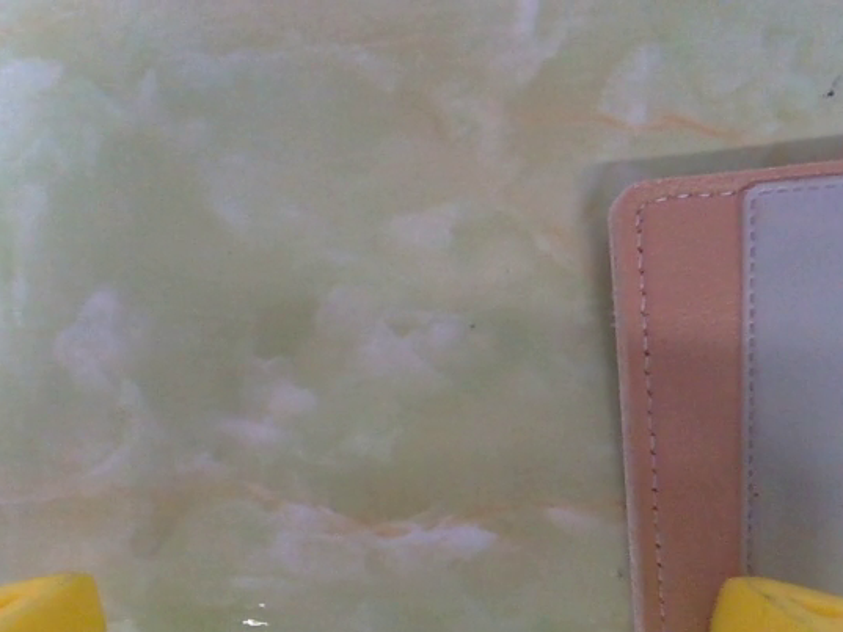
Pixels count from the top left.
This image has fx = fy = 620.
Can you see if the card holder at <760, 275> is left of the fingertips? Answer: no
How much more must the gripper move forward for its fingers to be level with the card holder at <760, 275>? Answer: 1.9 cm
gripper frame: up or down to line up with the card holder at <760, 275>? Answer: up
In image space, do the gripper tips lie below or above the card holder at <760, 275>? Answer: below
